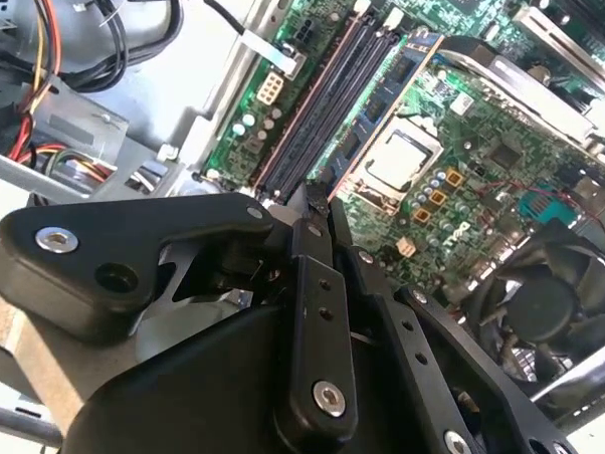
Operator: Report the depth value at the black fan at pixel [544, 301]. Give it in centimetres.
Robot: about 24.1 centimetres
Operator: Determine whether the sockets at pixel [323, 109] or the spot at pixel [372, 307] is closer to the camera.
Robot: the spot at pixel [372, 307]
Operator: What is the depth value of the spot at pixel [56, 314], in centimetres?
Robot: about 6.4 centimetres
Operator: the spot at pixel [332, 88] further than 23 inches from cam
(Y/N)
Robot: N
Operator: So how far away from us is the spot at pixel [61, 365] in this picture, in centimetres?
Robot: about 6.1 centimetres
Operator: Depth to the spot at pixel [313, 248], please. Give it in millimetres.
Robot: about 114 millimetres
